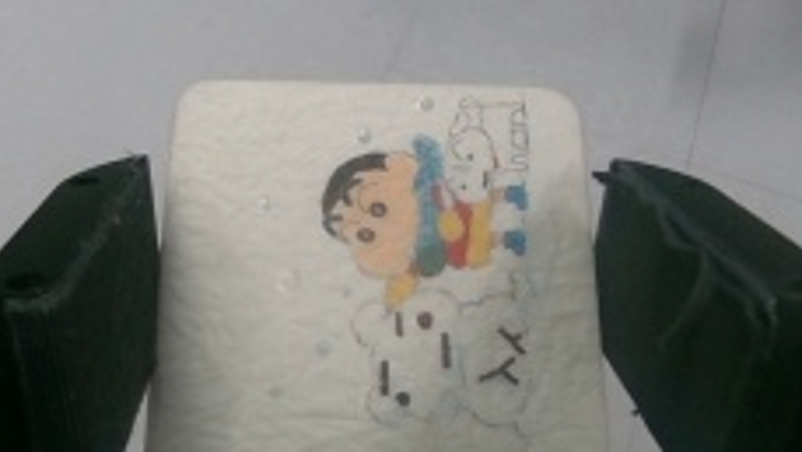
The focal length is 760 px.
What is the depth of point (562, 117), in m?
0.10
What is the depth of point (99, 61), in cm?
23.1
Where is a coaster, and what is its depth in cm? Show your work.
Location: (379, 289)
Edge pixels: (162, 288), (596, 297)
Apparent span = sqrt((596 - 162)^2 + (297 - 288)^2) = 434 px
Physical span: about 5.3 cm
Depth = focal length * physical span / apparent span = 760 * 5.3 / 434 = 9.3 cm
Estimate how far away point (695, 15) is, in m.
0.25
